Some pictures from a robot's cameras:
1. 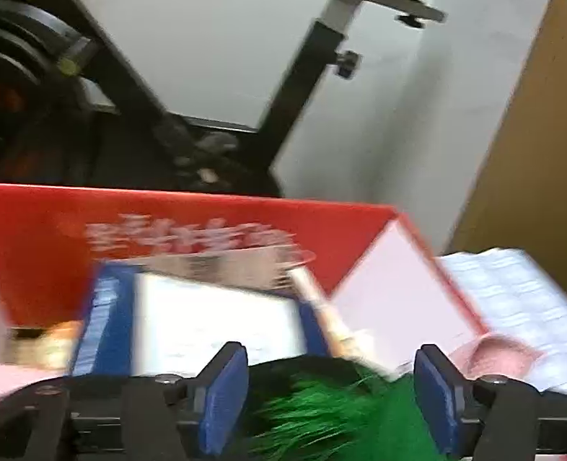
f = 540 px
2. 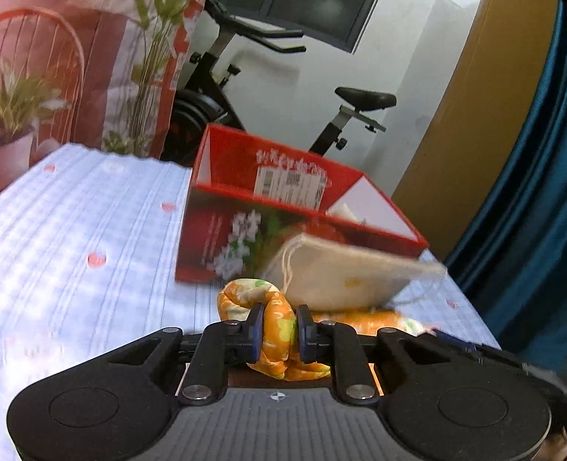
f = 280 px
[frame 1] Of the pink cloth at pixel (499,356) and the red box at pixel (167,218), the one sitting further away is the red box.
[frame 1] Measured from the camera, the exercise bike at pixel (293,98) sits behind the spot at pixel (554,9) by 35 cm.
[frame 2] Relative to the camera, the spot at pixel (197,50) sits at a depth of 98 cm.
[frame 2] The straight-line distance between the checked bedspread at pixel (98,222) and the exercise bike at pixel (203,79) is 89 cm.
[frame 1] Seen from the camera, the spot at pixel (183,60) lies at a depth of 118 cm.
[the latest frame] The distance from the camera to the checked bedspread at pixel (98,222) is 33 cm.
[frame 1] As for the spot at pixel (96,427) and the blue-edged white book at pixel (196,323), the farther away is the blue-edged white book at pixel (196,323).
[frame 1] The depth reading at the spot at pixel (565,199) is 69 cm.
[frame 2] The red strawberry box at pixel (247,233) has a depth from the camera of 28 cm.
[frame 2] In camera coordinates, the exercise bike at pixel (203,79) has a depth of 98 cm.
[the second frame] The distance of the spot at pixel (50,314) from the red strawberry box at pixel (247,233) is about 23 cm.
